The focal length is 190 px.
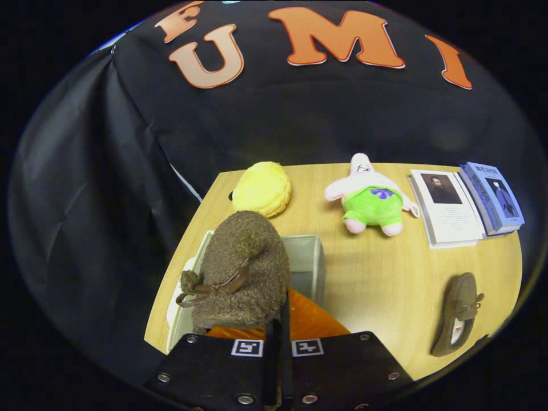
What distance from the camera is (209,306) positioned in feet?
0.317

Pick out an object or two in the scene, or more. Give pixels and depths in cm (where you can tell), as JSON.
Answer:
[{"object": "lemon-yellow plush", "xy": [261, 188], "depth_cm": 43.6}, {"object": "pale grey box", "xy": [307, 262]}, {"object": "pink star plush", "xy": [369, 196], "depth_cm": 33.2}]

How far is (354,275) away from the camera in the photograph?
1.085 feet

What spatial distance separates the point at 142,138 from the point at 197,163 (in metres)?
0.315

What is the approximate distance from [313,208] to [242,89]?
0.498 m

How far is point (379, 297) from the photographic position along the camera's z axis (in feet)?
0.922

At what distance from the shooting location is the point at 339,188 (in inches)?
14.66

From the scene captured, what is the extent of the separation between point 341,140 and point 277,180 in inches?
12.30

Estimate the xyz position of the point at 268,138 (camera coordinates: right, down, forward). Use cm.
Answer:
(-2.1, -28.2, 64.6)

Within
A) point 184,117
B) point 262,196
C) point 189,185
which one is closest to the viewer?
point 262,196

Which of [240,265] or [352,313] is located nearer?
[240,265]

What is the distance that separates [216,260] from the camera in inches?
5.33

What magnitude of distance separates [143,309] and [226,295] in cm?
87.6

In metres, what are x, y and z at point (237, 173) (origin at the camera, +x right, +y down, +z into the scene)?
(-0.138, -0.137, 0.684)

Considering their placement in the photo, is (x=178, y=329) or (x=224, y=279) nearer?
(x=224, y=279)

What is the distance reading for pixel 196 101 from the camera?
564 millimetres

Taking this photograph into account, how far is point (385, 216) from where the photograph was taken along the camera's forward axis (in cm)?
32.4

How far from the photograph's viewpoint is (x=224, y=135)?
674mm
